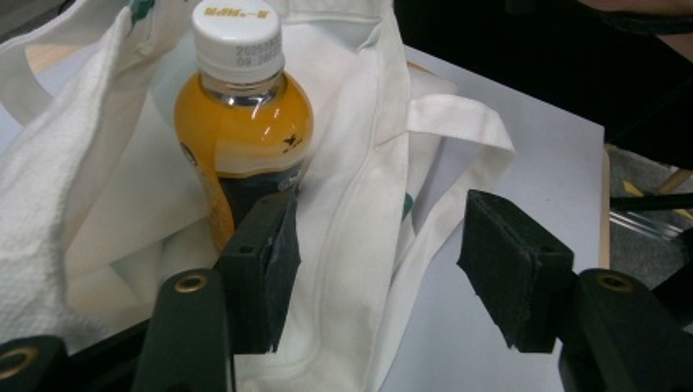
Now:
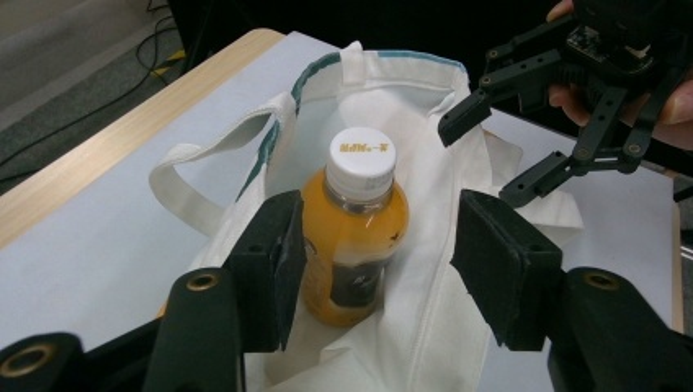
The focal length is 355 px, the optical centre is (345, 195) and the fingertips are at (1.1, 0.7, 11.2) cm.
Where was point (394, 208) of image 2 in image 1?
[288, 101]
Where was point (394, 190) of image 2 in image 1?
[287, 80]
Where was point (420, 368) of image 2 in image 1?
[325, 301]
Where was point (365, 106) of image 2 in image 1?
[289, 38]
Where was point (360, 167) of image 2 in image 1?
[228, 32]
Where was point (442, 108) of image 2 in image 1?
[370, 43]
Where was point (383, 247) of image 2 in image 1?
[276, 152]
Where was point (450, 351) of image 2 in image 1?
[355, 278]
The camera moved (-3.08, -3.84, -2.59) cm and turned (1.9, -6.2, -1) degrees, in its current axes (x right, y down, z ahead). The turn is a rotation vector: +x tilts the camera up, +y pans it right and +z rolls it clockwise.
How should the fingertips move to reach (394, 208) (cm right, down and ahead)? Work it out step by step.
Match in image 1: (288, 101)
Lens distortion: small
Without the rotation = (288, 101) rotated by (-1.9, 6.2, 1) degrees = (329, 114)
Shift in y = 114 − 208 = -94 px
Pixels from centre = 114 − 195 = -81 px
Depth = (focal length × move down − pixels from centre × move ahead) / shift = (355 × (-3.84) − (-81) × (-2.59)) / (-94) = (-1363.2 − 209.79) / (-94) = -1572.99 / (-94) = 16.7 cm
Right of the camera = (x − centre x) × depth / focal length = (394 − 345) × 16.7 / 355 = 2.3 cm
Down from the camera = (y − centre y) × depth / focal length = (208 − 195) × 16.7 / 355 = 0.6 cm
From the fingertips = (right, down, depth) − fingertips = (2.3, 0.6, 16.7) − (1.1, 0.7, 11.2) = (1.2, -0.1, 5.5) cm
Would the fingertips close on that exact spot? no
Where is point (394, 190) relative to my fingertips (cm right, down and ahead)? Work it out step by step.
Match in image 1: (287, 80)
Lens distortion: small
Without the rotation = (287, 80) rotated by (-1.9, 6.2, 1) degrees = (328, 93)
Shift in y = 93 − 190 = -97 px
Pixels from centre = 93 − 195 = -102 px
Depth = (focal length × move down − pixels from centre × move ahead) / shift = (355 × (-3.84) − (-102) × (-2.59)) / (-97) = (-1363.2 − 264.18) / (-97) = -1627.38 / (-97) = 16.8 cm
Right of the camera = (x − centre x) × depth / focal length = (394 − 345) × 16.8 / 355 = 2.3 cm
Down from the camera = (y − centre y) × depth / focal length = (190 − 195) × 16.8 / 355 = -0.2 cm
From the fingertips = (right, down, depth) − fingertips = (2.3, -0.2, 16.8) − (1.1, 0.7, 11.2) = (1.2, -0.9, 5.6) cm
Would the fingertips close on that exact spot? no
